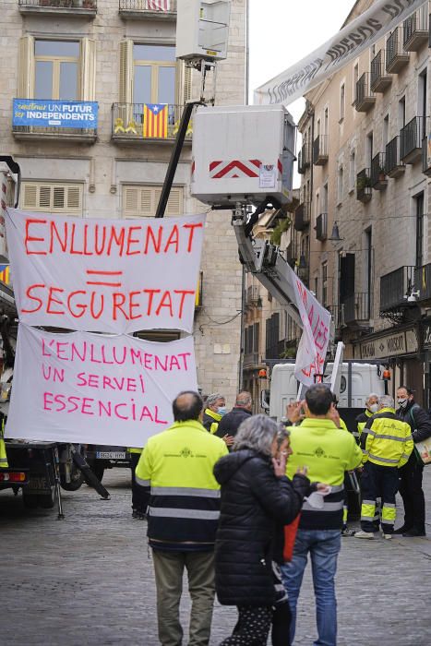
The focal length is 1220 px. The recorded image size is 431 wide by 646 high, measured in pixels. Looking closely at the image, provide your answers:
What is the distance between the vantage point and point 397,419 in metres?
14.1

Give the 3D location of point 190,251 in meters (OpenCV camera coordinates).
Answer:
(-0.20, -0.58, 9.88)

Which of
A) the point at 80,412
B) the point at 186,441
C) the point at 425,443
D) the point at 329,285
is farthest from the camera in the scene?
the point at 329,285

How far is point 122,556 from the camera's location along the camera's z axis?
1224 centimetres

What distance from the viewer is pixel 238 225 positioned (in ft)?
41.2

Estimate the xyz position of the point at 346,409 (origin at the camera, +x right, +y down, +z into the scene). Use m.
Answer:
(1.79, 1.18, 16.66)

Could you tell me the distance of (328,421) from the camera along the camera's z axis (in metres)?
7.71

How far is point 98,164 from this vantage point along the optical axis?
34219 millimetres

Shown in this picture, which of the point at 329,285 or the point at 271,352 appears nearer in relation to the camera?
the point at 329,285

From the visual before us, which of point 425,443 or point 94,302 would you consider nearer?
point 94,302

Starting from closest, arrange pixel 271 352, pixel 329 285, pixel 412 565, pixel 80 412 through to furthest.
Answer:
pixel 80 412 < pixel 412 565 < pixel 329 285 < pixel 271 352

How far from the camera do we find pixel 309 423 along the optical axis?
7.70 metres

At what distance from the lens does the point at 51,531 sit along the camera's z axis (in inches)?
569

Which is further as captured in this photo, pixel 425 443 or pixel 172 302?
pixel 425 443

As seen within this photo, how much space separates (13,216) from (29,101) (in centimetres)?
2395

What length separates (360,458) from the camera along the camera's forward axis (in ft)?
26.7

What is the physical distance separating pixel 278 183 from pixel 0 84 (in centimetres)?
2347

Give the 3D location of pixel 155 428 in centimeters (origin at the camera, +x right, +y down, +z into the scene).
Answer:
(-48, 84, 973)

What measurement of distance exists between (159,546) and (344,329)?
38.5 meters

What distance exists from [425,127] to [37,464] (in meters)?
21.9

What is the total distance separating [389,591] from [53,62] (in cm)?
2676

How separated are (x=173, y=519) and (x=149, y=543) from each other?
0.27 metres

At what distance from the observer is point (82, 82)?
112 feet
